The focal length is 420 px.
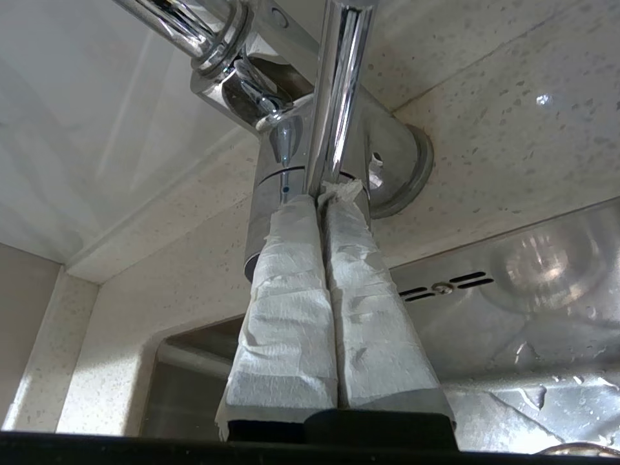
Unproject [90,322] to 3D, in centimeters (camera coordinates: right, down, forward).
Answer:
(-24.3, 9.9, 44.0)

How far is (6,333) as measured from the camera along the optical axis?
40.8 cm

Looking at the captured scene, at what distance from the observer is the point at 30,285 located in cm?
43.4

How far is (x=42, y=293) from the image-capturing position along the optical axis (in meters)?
0.441

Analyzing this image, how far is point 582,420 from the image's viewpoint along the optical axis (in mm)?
291

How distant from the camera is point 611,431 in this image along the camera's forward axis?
0.912ft

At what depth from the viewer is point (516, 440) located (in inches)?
12.32

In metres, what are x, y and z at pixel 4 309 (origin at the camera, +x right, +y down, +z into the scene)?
(-0.322, 0.080, 0.412)

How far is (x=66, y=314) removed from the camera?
43.8cm

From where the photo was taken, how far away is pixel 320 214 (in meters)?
0.129

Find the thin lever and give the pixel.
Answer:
(338, 97)
